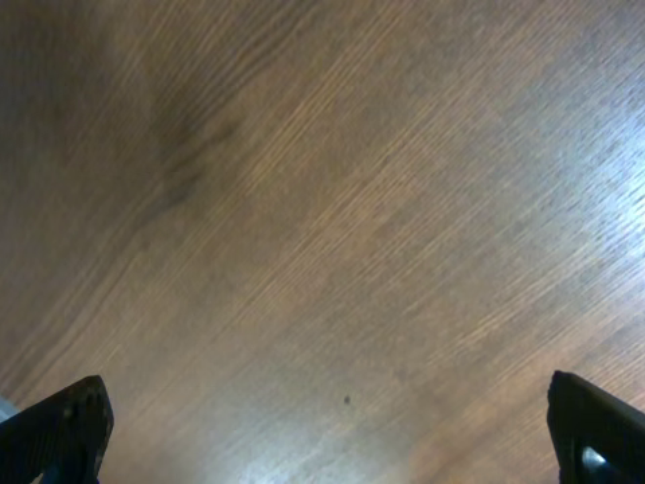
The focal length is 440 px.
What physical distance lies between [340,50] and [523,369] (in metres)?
0.21

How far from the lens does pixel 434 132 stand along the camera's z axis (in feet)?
0.75

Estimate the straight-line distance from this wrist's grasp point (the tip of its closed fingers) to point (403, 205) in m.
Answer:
0.17

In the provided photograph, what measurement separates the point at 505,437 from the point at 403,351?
89 mm

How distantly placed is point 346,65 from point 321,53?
1.4 cm

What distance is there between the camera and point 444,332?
0.868 feet

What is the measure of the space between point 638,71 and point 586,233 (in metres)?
0.08

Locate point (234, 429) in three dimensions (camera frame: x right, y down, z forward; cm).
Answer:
(-6.4, 13.7, 31.8)

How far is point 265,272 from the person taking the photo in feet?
0.89

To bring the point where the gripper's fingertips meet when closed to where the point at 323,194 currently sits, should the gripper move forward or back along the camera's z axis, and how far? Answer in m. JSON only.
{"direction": "forward", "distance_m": 0.155}

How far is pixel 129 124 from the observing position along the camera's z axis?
256mm

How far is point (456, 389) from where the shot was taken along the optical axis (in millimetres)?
276

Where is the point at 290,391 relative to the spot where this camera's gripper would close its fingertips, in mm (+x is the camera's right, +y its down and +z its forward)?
(-21, 68, 203)

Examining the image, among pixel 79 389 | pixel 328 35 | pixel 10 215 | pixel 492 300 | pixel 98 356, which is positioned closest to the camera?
pixel 79 389

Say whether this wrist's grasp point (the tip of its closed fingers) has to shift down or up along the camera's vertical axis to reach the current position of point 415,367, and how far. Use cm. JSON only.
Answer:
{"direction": "down", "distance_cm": 4.5}

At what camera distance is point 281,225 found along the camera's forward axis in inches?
10.24

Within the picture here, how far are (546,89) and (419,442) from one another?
0.752ft

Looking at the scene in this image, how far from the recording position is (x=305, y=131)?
0.24 m

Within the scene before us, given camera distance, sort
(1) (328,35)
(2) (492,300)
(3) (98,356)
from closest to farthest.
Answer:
(1) (328,35), (2) (492,300), (3) (98,356)

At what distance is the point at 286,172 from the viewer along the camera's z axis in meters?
0.25

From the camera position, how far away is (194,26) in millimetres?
232

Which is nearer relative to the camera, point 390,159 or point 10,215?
point 390,159

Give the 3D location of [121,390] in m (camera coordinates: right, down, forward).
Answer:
(-0.151, 0.111, 0.324)

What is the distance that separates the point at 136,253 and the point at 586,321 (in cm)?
27.7

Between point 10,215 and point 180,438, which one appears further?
point 180,438

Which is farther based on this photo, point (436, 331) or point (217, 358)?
point (217, 358)

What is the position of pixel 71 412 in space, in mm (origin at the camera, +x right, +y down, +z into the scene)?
(-49, 33, 84)
